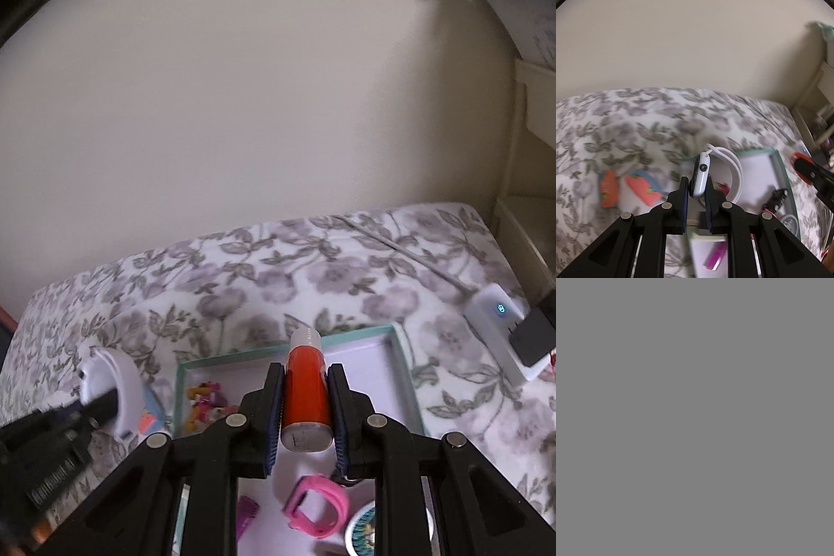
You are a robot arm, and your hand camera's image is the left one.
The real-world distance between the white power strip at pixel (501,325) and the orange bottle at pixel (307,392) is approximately 0.23 meters.
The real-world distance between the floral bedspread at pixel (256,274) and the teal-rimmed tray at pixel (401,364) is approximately 0.22 meters.
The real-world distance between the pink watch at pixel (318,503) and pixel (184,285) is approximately 0.34 meters.
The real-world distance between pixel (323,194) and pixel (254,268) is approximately 0.17 meters.
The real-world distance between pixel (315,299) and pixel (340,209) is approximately 0.19 meters.
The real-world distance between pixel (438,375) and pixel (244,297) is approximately 0.25 meters.
